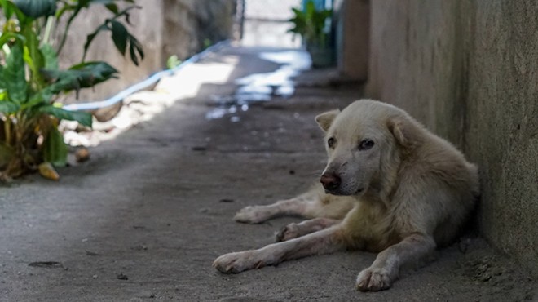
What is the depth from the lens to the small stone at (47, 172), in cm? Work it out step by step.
Edge pixels: (43, 162), (56, 180)
Physical span across the view ≈ 14.7 cm
Apparent span = √((56 − 43)² + (180 − 162)²) = 22 px
Focal length ≈ 660 px
Distance = focal length × physical span / apparent span = 660 × 14.7 / 22 = 441.0 cm
